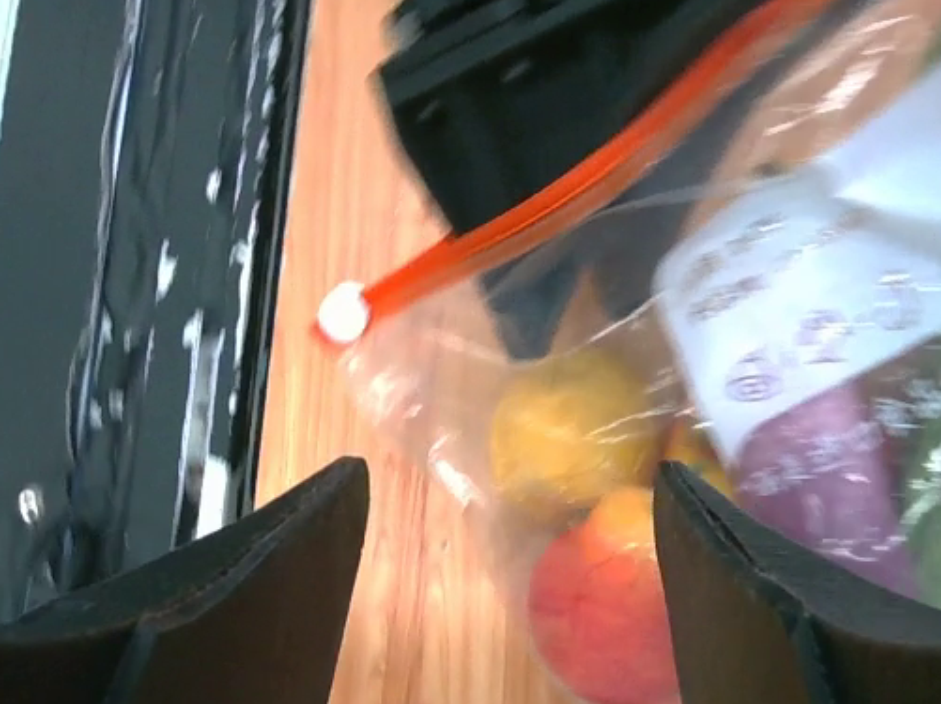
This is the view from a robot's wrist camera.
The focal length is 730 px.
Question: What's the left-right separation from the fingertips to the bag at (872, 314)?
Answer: right by 8.4 cm

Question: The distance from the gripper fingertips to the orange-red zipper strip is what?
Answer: about 6.8 cm

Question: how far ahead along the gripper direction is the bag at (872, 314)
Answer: about 4.0 cm

